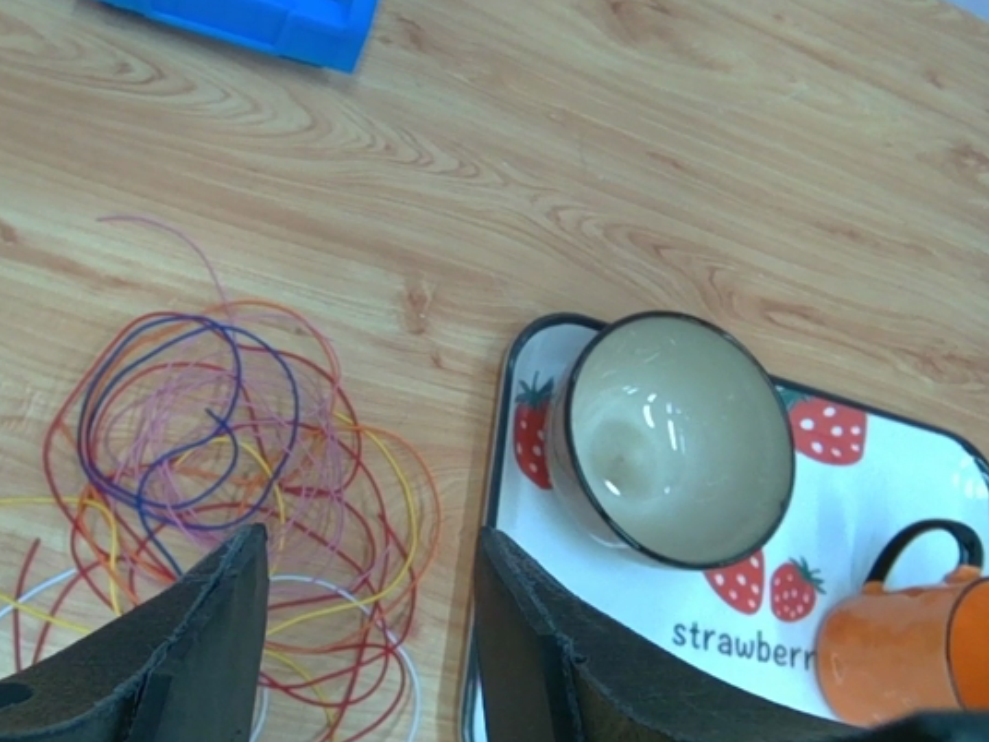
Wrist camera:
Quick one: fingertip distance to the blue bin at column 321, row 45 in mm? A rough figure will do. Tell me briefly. The blue bin at column 321, row 45 lies roughly 356 millimeters from the fingertips.
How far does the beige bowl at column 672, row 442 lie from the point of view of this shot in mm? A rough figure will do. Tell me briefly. The camera is separated from the beige bowl at column 672, row 442 by 434 millimeters.
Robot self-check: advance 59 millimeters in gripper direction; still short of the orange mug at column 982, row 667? Yep
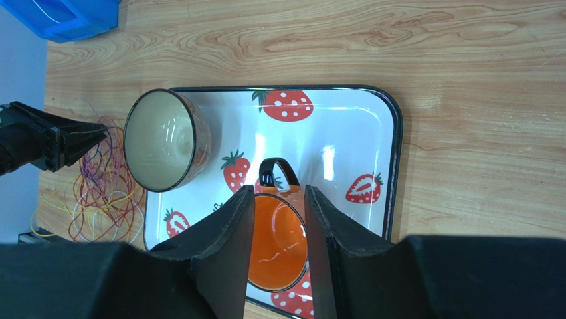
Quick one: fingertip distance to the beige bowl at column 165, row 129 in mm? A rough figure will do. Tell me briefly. The beige bowl at column 165, row 129 lies roughly 308 millimeters from the fingertips.
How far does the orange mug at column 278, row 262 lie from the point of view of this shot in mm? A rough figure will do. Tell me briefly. The camera is separated from the orange mug at column 278, row 262 by 304 millimeters.
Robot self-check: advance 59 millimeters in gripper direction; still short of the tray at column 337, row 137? Yep
